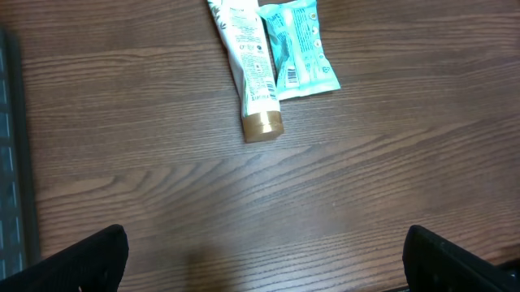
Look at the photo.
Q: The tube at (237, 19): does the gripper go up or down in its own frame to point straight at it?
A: It's up in the gripper's frame.
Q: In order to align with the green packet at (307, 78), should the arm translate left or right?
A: The green packet at (307, 78)? right.
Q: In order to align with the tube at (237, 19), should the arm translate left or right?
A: The tube at (237, 19)? left.
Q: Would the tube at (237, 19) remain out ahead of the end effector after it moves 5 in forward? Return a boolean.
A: true
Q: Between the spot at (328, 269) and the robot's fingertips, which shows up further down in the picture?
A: The spot at (328, 269) is further down in the picture.
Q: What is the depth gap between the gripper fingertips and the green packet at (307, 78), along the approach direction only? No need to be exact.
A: That'd be 27 cm.
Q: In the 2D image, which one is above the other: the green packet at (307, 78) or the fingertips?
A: The green packet at (307, 78) appears above the fingertips in the 2D image.
